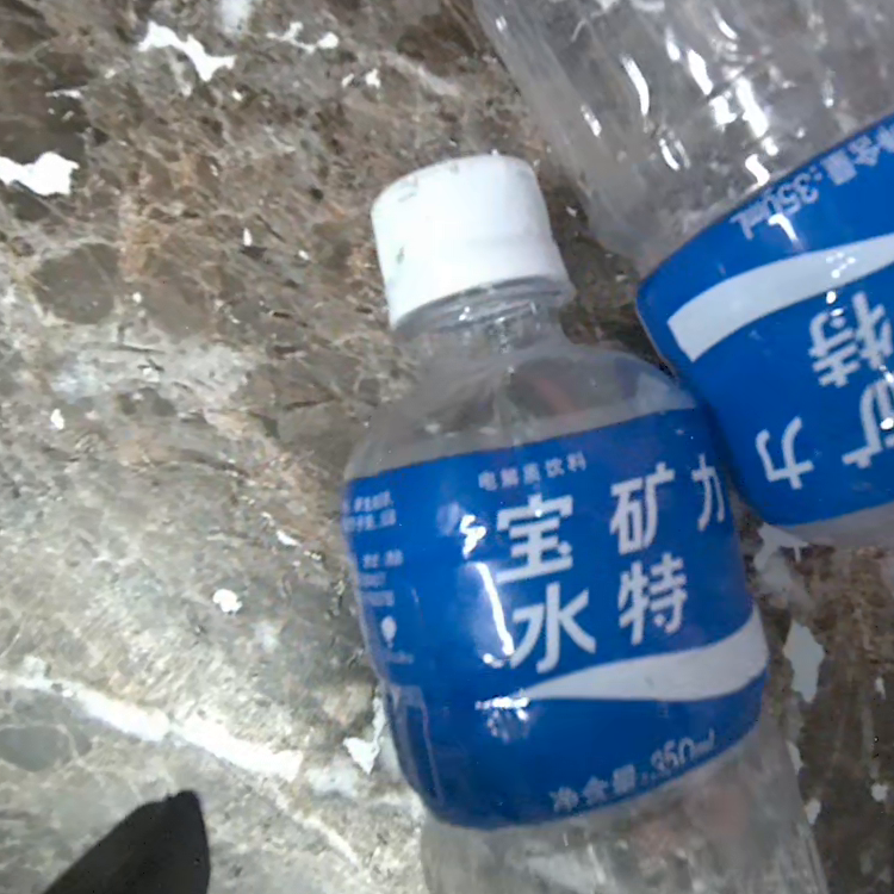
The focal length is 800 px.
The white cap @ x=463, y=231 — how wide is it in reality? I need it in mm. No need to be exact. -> 20 millimeters.
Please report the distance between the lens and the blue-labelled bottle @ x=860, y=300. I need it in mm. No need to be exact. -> 112 millimeters.
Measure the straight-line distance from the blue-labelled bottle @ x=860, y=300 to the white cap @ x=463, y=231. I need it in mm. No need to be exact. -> 60 millimeters.
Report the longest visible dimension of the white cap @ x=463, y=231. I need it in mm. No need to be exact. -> 28 millimeters.
